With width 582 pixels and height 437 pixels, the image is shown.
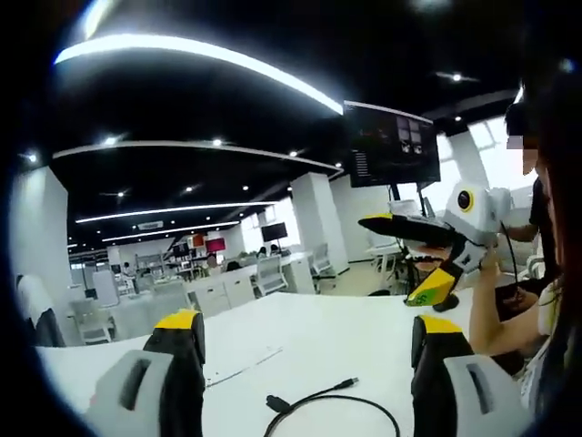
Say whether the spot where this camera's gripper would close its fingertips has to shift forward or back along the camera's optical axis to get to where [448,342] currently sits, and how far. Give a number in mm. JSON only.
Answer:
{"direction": "back", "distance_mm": 67}

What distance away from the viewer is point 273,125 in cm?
274.5

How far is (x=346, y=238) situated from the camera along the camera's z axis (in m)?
4.964

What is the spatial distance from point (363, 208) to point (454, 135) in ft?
10.212

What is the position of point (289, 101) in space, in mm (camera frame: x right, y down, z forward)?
(-212, -1737, 2305)

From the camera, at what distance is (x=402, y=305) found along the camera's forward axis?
0.590 meters

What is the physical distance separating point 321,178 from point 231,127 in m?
2.605

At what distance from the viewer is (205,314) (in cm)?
193.1

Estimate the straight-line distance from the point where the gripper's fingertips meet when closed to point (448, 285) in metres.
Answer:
0.138

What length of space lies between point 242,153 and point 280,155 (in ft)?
2.397

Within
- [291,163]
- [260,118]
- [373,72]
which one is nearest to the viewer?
[373,72]

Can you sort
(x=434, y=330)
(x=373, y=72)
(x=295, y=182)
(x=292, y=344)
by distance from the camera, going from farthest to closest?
(x=295, y=182)
(x=373, y=72)
(x=292, y=344)
(x=434, y=330)

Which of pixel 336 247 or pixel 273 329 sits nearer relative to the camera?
pixel 273 329

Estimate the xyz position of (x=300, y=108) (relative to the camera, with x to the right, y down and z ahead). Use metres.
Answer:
(-0.062, -1.742, 2.514)

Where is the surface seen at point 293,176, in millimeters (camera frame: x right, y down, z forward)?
(-296, -1264, 4883)

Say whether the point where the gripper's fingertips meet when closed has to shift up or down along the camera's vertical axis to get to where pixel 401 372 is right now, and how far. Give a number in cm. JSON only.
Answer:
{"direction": "down", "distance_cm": 25.8}

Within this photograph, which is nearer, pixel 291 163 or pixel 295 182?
pixel 291 163

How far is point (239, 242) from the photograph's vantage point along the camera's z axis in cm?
551.0

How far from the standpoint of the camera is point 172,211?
444.5 cm

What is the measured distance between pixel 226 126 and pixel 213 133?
256 mm

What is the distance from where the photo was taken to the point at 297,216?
4.696 meters

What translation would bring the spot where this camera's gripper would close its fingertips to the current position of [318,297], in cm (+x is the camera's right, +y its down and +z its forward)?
(7.6, 32.5, 82.4)

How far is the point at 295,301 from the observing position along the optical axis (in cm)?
95.0

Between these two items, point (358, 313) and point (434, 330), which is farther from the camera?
point (358, 313)

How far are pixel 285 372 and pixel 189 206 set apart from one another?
203.33 inches

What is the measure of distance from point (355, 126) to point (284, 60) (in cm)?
171.0

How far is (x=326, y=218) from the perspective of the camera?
438.5 cm
